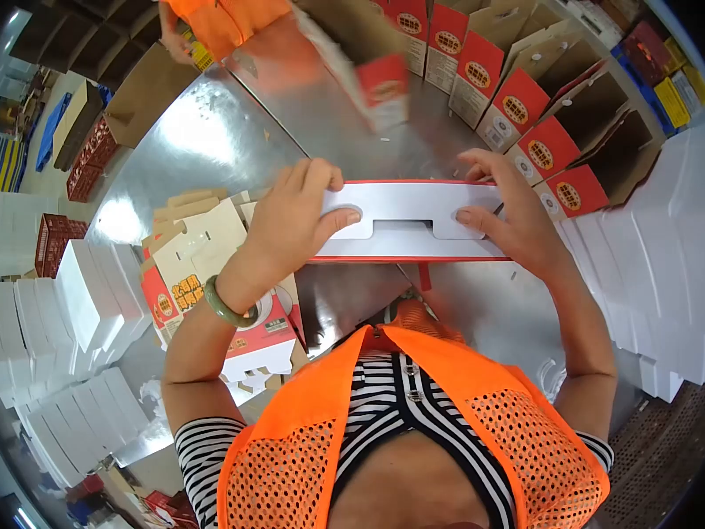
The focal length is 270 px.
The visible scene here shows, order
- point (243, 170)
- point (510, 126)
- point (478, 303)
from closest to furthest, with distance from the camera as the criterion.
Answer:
point (510, 126)
point (478, 303)
point (243, 170)

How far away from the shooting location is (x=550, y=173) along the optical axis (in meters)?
0.369

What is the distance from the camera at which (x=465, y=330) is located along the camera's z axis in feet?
1.855

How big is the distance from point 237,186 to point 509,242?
0.629 meters

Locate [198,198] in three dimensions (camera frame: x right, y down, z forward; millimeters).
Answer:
(-341, -147, 519)

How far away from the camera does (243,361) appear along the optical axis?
539mm

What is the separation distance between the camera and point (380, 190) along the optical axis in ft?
0.951

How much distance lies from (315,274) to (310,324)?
11.7cm

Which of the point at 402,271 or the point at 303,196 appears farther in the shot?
the point at 402,271

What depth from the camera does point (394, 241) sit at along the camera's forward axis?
29.3 cm

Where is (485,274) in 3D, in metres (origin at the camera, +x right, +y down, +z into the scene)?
(0.299, 0.022, 0.555)

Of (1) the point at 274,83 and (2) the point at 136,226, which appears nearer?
(1) the point at 274,83

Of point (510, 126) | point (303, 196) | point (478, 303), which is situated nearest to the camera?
point (303, 196)

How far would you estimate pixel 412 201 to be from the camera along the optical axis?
0.287 metres

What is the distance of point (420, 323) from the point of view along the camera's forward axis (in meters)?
0.512

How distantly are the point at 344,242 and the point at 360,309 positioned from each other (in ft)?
1.036

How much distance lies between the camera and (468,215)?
27.1cm

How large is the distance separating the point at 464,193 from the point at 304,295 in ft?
1.417

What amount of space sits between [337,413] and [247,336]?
385 mm

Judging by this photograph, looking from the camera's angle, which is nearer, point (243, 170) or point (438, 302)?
point (438, 302)

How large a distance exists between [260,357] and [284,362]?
0.189ft

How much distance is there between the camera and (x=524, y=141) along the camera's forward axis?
0.379m

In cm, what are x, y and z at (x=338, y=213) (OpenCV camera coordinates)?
(-1.4, -5.4, 28.0)
